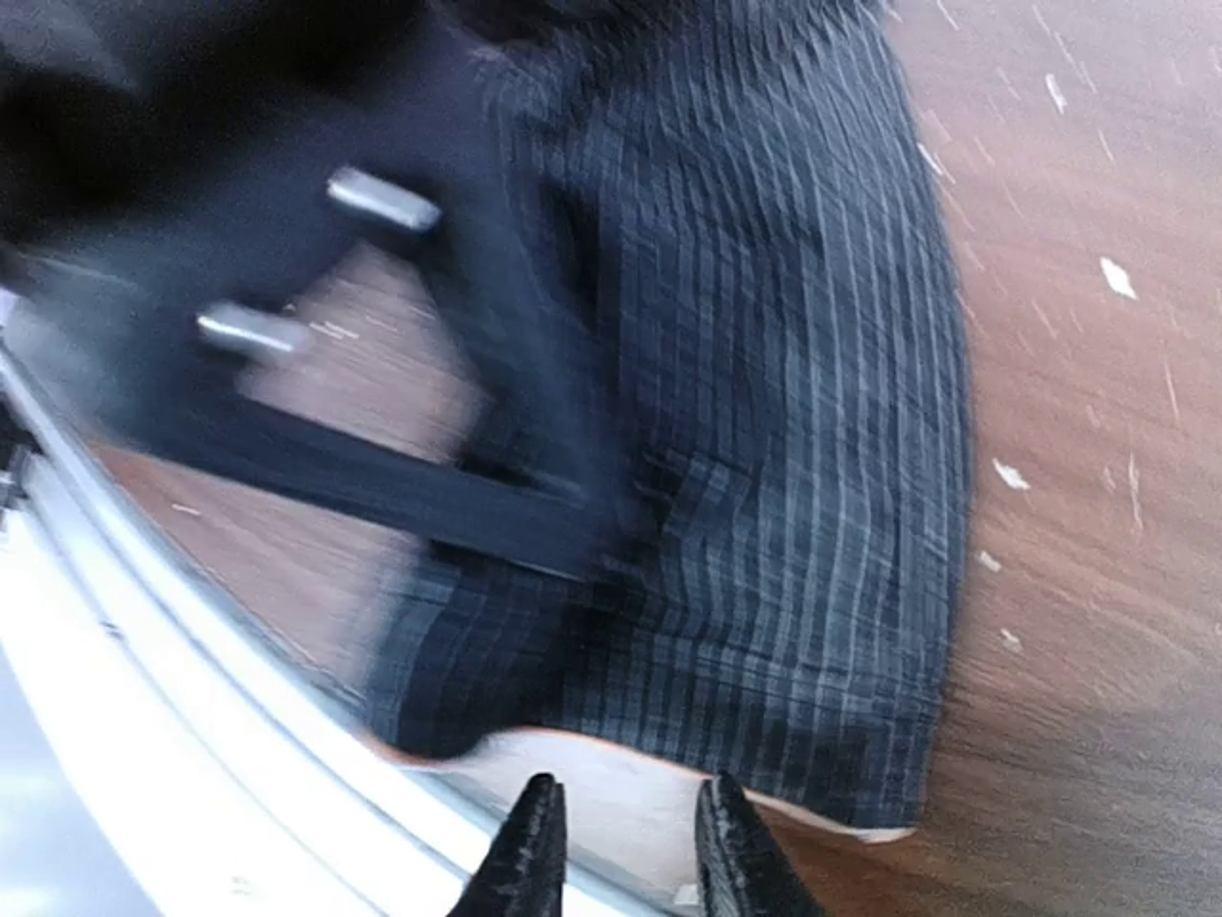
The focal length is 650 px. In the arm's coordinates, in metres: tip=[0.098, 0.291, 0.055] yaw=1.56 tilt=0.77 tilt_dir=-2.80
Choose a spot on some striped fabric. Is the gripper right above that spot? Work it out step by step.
Striped fabric: at (728, 205)
Spot straight below the gripper: (695, 757)
Error right in the image: about 0.018 m
Error up in the image: about 0.136 m
Image right, in the arm's axes = (cos(yaw), sin(yaw)) = (cos(1.56), sin(1.56)) = (0.011, 1.000)
Image up, in the arm's axes = (-sin(yaw), cos(yaw)) = (-1.000, 0.011)
Move = error right * image right + error up * image up = 0.018 * (0.011, 1.000) + 0.136 * (-1.000, 0.011) = (-0.136, 0.019) m
Target = tip + move = (0.098, 0.291) + (-0.136, 0.019) = (-0.038, 0.310) m
Distance to move = sqrt((-0.136)^2 + 0.019^2) = 0.137 m
Lined up (within 0.02 m)? 0.137 >= 0.02, so no
